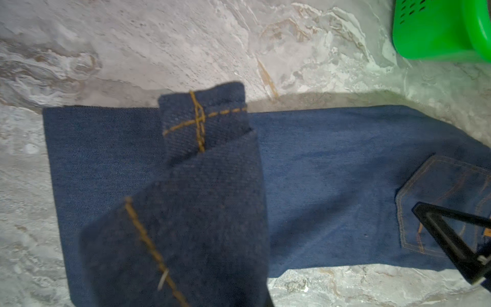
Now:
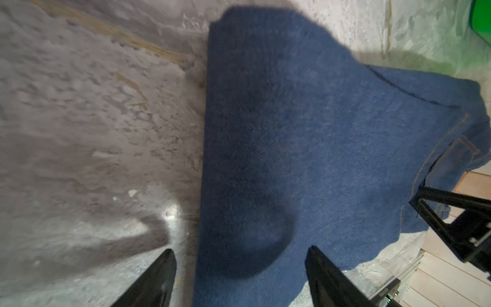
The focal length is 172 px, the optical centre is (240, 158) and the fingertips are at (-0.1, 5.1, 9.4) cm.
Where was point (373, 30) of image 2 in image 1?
[252, 89]
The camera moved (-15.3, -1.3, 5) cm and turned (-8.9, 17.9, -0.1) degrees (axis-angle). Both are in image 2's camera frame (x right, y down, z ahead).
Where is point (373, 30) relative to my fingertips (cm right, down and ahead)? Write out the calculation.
Match in image 1: (252, 89)
Lens distortion: small
Without the rotation = (252, 89) rotated by (8.9, -17.9, 0.1) degrees = (196, 53)
Parallax in x = 196 - 373 = -177 px
Pixels from centre = 196 - 240 = -44 px
Depth = (focal length * move right - pixels from centre * move ahead) / parallax = (172 * (-15.3) - (-44) * 5) / (-177) = (-2631.6 - (-220)) / (-177) = -2411.6 / (-177) = 13.6 cm
Right of the camera: about 10.5 cm
Down from the camera: about -9.5 cm
From the fingertips = (right, down, depth) - fingertips = (10.5, -9.5, 13.6) - (-0.1, 5.1, 9.4) = (10.6, -14.6, 4.2) cm
Between the fingers? no
